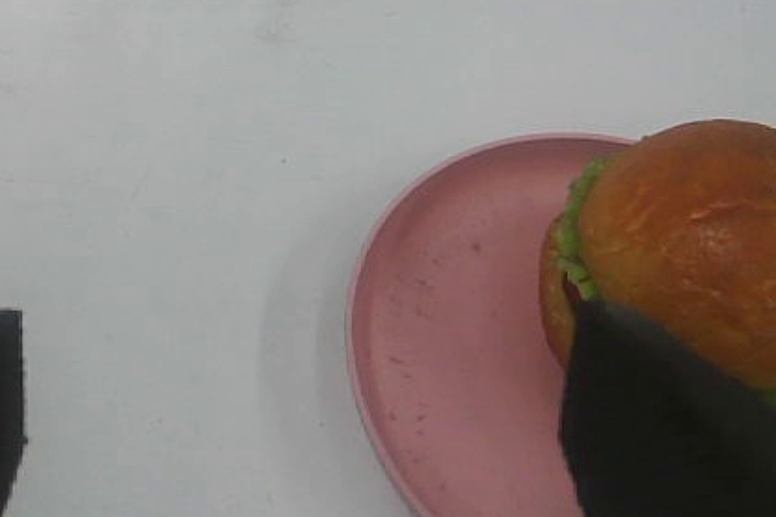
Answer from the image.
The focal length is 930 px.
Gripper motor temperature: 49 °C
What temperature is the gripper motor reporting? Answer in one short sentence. The gripper motor is at 49 °C.
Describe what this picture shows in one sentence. A burger with green lettuce sits on a round pink plate on a white surface, with dark gripper fingers at the edges of the view.
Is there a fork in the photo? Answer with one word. No
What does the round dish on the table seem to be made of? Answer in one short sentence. It seems to be made of plastic.
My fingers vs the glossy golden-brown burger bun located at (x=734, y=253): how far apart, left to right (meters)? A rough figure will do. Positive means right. 0.14
